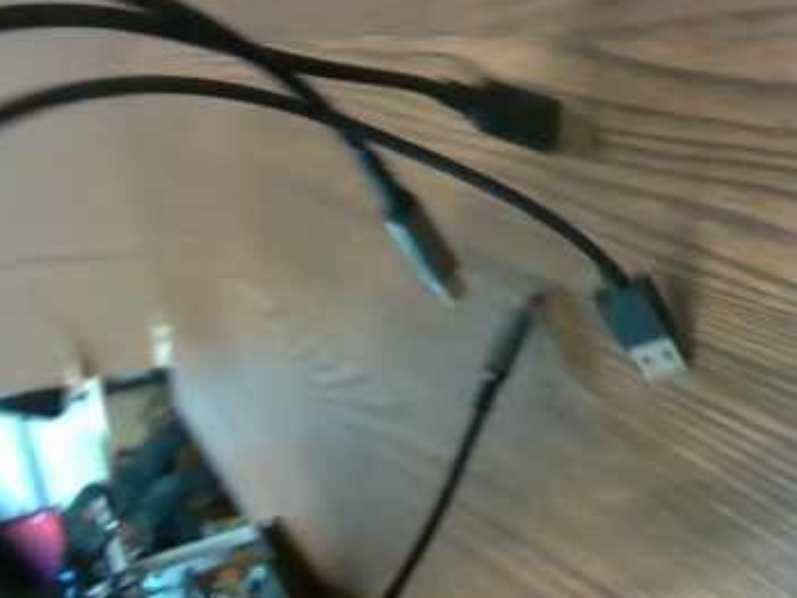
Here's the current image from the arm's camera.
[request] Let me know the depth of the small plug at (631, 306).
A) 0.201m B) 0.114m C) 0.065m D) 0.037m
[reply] A)
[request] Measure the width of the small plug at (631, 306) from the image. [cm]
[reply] 1.6cm
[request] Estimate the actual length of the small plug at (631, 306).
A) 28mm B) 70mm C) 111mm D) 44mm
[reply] A)
